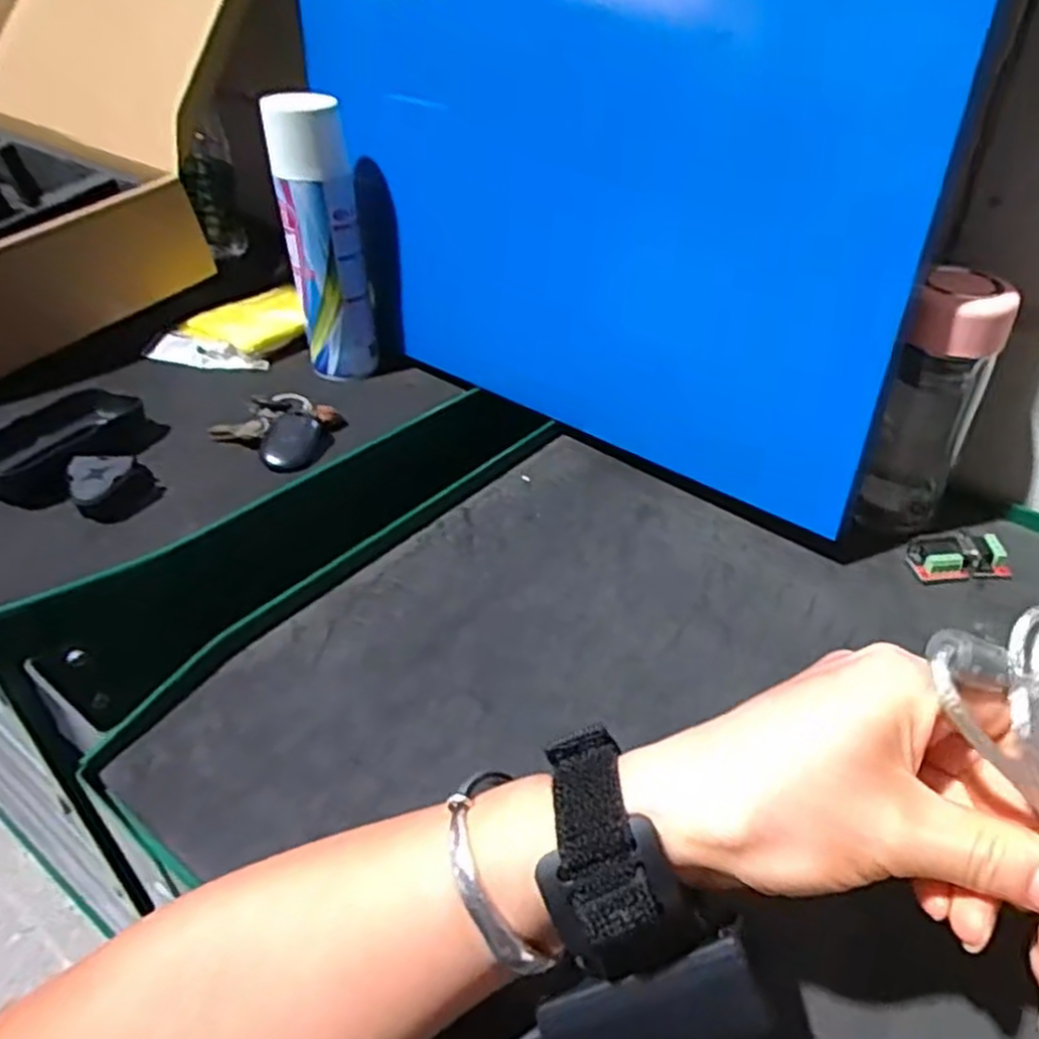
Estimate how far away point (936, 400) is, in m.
0.45
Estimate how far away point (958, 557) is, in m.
0.48
